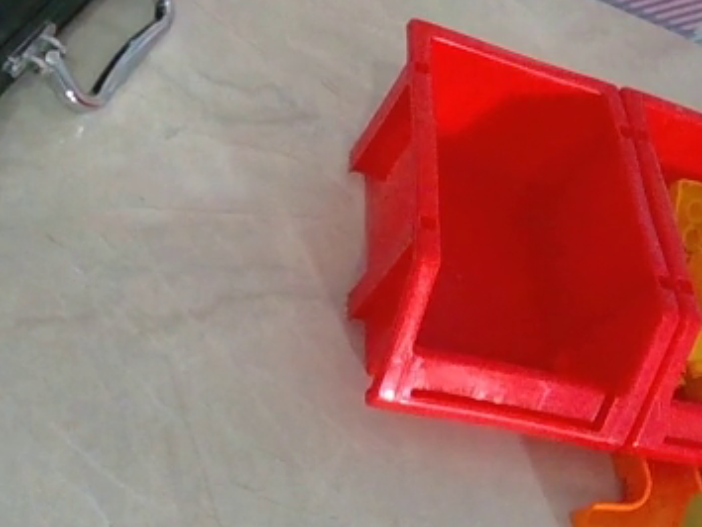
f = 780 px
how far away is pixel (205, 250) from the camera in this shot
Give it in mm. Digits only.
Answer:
356
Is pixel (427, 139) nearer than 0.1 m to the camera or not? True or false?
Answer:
False.
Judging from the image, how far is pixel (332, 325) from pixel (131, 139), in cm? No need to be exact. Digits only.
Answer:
13
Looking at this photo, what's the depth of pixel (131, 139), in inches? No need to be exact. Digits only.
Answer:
15
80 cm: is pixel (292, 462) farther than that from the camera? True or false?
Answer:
False.
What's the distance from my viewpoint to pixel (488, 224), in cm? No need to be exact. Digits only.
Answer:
43
